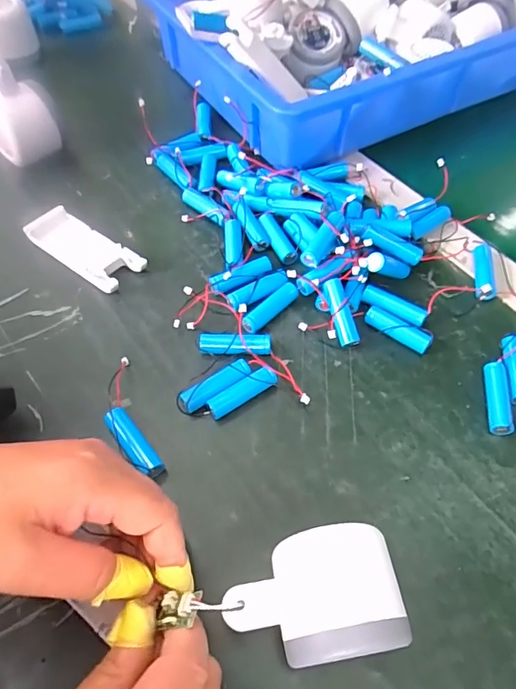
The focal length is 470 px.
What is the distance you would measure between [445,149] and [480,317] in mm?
258

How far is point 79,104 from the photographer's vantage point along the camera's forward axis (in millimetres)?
556

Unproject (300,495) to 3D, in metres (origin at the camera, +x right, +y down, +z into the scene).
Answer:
(0.027, 0.094, 0.283)

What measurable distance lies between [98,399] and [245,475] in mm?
115

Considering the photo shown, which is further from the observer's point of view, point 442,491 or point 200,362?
point 200,362

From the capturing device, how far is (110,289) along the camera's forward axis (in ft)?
1.217

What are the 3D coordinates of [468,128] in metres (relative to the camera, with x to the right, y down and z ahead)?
(0.236, -0.239, 0.529)

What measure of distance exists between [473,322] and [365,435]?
132mm

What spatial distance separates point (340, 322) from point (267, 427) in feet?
0.295

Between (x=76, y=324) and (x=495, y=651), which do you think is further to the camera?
(x=76, y=324)

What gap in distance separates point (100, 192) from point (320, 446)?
1.012 feet

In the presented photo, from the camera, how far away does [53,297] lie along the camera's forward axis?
375 millimetres

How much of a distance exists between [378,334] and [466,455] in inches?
4.09

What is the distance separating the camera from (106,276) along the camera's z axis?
1.232 ft

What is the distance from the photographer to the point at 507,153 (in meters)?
0.561

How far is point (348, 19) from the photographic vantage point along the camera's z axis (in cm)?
48.5

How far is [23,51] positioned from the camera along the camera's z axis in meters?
0.578

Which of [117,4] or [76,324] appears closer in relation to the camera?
[76,324]

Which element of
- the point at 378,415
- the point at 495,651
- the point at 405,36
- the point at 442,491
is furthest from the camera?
the point at 405,36

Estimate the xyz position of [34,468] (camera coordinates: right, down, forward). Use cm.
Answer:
(-9.4, 5.3, 20.0)

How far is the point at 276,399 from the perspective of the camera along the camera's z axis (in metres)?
0.321

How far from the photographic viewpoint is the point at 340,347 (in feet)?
1.124

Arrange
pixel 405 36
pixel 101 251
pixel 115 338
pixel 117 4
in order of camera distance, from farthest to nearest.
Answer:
1. pixel 117 4
2. pixel 405 36
3. pixel 101 251
4. pixel 115 338
